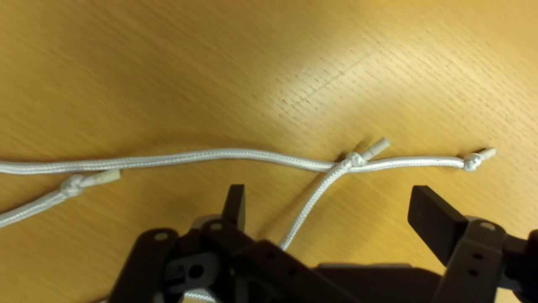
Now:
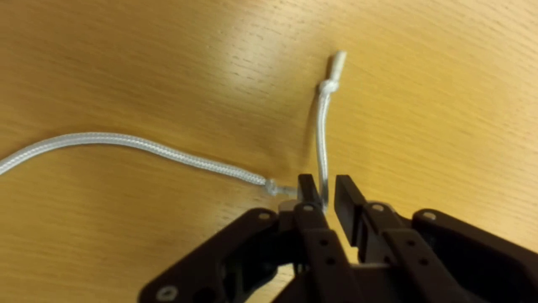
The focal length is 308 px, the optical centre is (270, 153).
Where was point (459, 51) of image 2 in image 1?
hidden
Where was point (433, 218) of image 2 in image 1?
on the gripper
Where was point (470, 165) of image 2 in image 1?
out of view
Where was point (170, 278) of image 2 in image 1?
on the gripper
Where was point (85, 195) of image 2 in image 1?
out of view
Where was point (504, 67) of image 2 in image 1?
out of view
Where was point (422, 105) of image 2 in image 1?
out of view
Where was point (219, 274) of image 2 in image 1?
on the gripper
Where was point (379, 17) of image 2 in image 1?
hidden
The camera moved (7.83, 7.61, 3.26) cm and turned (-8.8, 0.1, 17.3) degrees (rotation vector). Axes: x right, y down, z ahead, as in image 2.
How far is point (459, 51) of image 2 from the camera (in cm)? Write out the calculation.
In image 1: hidden, so can't triangulate
Estimated depth ≈ 21.2 cm
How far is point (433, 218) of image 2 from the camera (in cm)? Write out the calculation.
In image 1: it moves with the camera, so can't triangulate
Estimated depth ≈ 11.8 cm
